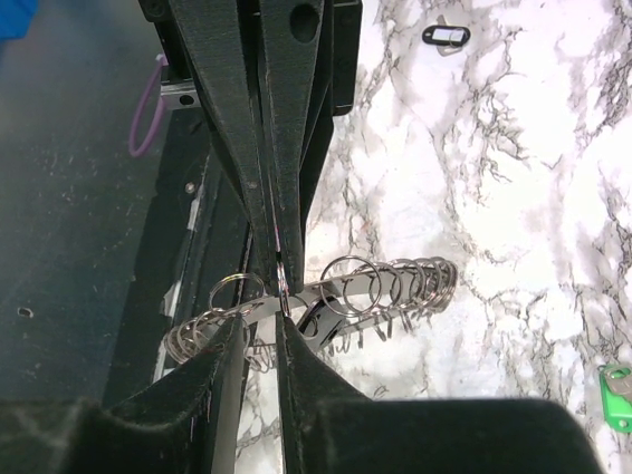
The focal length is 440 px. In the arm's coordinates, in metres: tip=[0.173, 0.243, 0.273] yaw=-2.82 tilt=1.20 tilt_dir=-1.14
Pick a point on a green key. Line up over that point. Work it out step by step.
Green key: at (613, 387)
Spot straight below the gripper: (348, 379)
Gap right in the image ≈ 0.201 m
Gap up in the image ≈ -0.012 m
Image right, in the arm's axes = (cos(yaw), sin(yaw)) = (cos(-2.82), sin(-2.82)) = (-0.949, -0.316)
Image up, in the arm's axes = (-sin(yaw), cos(yaw)) = (0.316, -0.949)
Move = gap right × image right + gap up × image up = 0.201 × (-0.949, -0.316) + (-0.012) × (0.316, -0.949) = (-0.195, -0.052) m
Goal = tip + move = (0.173, 0.243) + (-0.195, -0.052) = (-0.022, 0.191) m
Distance to move = √((-0.195)² + (-0.052)²) = 0.202 m
Already lined up (within 0.02 m)? 0.202 ≥ 0.02, so no
